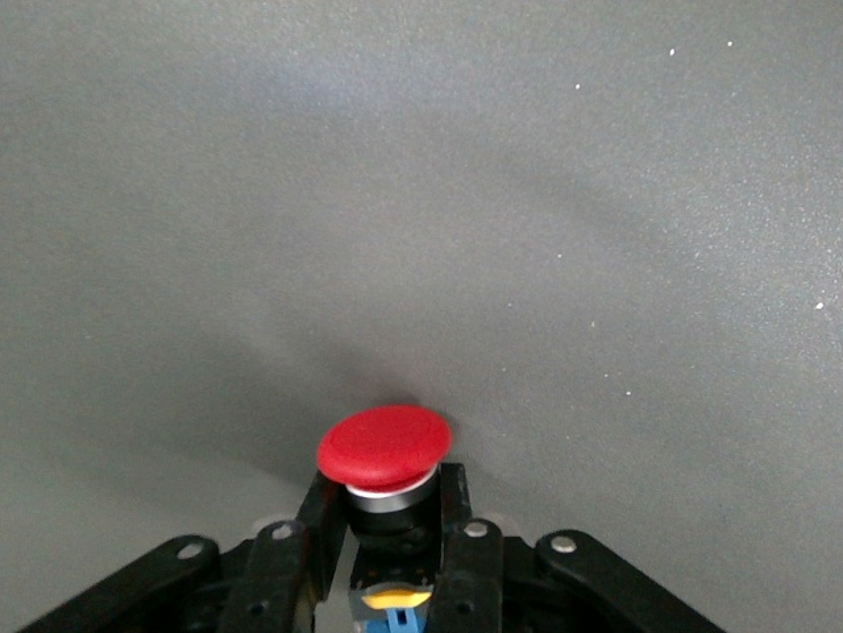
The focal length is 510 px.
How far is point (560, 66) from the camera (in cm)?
13.6
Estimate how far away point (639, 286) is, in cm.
15.0
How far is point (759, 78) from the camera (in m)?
0.133
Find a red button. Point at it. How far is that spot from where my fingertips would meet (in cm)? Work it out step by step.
Where the fingertips would meet: pixel (393, 515), depth ≈ 16.4 cm
Red button: pixel (382, 449), depth ≈ 13.8 cm
Ahead = object depth - fingertip depth = 13.8 - 16.4 = -2.6 cm
Right of the fingertips ≈ -0.1 cm
Down from the fingertips ≈ -2.8 cm
Total distance = √(ahead² + right² + down²) = √((-2.6)² + (-0.1)² + (-2.8)²) = 3.8 cm
